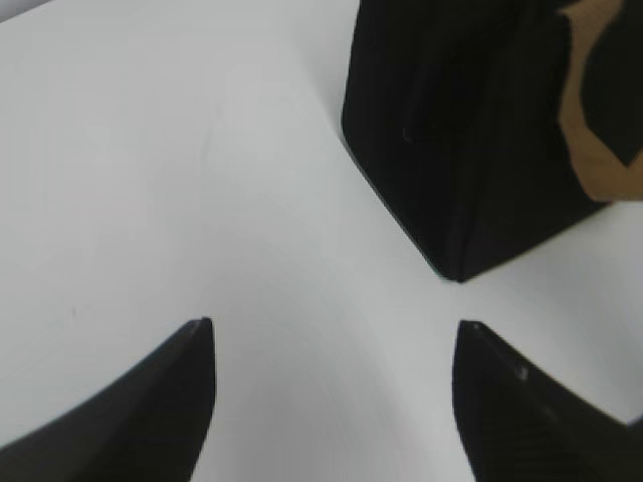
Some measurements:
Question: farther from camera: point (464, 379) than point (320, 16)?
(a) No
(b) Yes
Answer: a

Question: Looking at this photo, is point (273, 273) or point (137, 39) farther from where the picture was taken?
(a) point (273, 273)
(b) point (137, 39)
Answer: b

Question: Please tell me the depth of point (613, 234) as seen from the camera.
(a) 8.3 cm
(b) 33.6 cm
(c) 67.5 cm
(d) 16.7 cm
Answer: b

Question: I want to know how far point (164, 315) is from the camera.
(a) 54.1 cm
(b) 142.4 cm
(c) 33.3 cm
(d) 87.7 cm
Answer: c

